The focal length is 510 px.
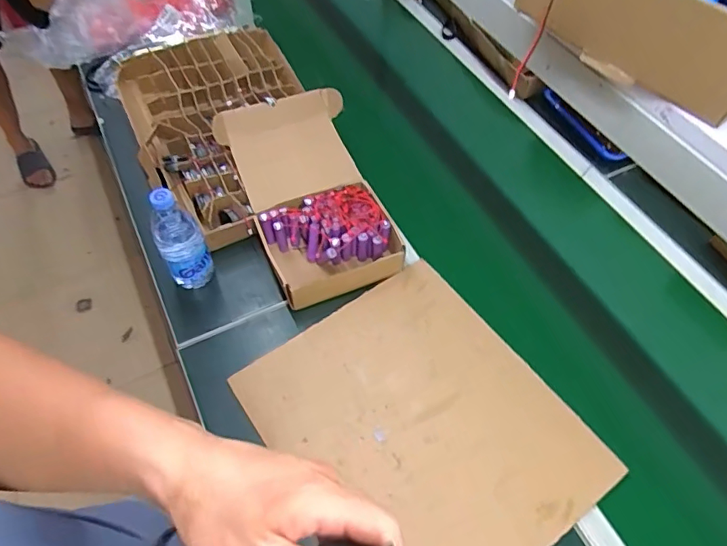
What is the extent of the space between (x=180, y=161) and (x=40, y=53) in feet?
1.680

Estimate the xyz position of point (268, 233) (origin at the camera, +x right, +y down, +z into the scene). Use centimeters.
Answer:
(-16.8, -6.8, 89.3)

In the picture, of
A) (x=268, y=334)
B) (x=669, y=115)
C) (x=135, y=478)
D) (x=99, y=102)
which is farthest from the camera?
(x=99, y=102)

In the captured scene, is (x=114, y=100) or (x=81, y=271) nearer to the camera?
(x=114, y=100)

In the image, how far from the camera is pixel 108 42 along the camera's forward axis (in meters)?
1.156

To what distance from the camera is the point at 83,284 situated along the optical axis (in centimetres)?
188.3

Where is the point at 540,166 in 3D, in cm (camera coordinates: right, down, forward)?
(48.9, -29.3, 141.5)

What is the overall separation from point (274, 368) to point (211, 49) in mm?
652

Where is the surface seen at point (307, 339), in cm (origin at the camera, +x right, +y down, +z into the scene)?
(-9.1, 10.9, 81.7)

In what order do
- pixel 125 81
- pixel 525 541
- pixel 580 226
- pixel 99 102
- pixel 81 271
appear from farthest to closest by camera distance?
pixel 81 271
pixel 580 226
pixel 99 102
pixel 125 81
pixel 525 541

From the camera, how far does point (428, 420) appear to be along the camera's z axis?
2.441ft

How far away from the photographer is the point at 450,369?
799 millimetres

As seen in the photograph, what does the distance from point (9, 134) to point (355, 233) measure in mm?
1695

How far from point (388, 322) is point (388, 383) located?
106 millimetres

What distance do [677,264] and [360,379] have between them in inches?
26.62

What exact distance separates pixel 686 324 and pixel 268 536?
1204 mm

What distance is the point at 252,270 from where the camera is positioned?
0.892m

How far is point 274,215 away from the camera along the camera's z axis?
878 millimetres

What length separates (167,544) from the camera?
1.481 feet

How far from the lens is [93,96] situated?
1.137 metres

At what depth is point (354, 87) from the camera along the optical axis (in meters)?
1.691

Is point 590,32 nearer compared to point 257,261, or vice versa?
point 590,32

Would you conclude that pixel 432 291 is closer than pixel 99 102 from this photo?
Yes
